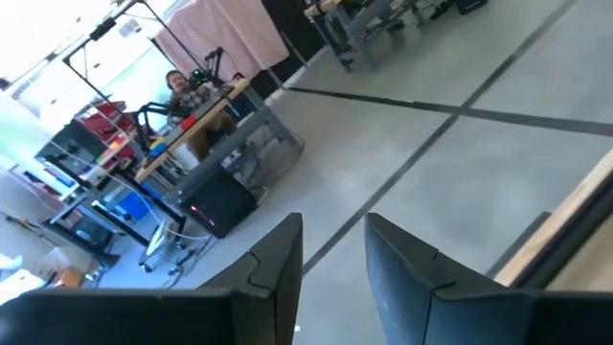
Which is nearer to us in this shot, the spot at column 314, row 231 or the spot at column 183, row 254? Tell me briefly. The spot at column 314, row 231, I think.
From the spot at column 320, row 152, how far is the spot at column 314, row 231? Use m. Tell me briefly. They're about 0.92 meters apart.
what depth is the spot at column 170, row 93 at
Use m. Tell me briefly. That's 3.41 meters.
